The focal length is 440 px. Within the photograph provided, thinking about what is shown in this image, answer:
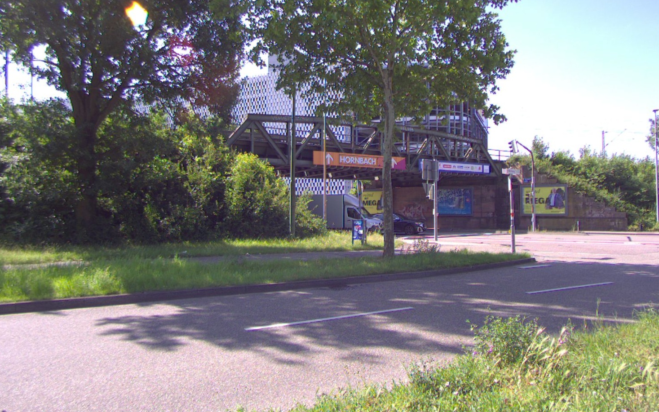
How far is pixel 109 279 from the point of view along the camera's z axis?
827 cm

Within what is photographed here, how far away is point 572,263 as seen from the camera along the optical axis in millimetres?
13689

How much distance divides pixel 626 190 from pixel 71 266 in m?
47.1

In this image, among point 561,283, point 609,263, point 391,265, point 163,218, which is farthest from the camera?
point 163,218

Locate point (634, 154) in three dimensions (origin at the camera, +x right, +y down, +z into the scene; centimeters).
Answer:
(3326, -541, 4977)

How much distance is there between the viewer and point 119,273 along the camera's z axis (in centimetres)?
860

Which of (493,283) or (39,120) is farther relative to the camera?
(39,120)

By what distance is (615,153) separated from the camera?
51.6m

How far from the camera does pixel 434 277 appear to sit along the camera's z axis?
35.6 feet

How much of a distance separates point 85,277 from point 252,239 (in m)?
11.6

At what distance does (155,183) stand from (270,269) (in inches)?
529

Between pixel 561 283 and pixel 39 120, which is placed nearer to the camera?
pixel 561 283

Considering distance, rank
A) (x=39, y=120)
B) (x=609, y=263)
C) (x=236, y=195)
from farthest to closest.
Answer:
(x=236, y=195) → (x=39, y=120) → (x=609, y=263)

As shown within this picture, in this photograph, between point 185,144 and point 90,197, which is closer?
point 90,197

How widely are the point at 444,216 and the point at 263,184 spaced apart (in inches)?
1105

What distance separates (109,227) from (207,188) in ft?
17.5

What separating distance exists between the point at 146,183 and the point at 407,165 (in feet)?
81.4

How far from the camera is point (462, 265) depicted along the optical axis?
12.9 metres

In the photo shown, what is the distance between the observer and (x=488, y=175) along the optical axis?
46.2m

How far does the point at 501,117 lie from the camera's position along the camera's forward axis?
15.6 meters

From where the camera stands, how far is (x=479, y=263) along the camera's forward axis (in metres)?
13.5

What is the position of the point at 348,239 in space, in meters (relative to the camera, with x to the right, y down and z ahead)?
(0.82, 1.47, 20.12)

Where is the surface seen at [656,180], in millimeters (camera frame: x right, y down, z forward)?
(30078, -2298, 42032)
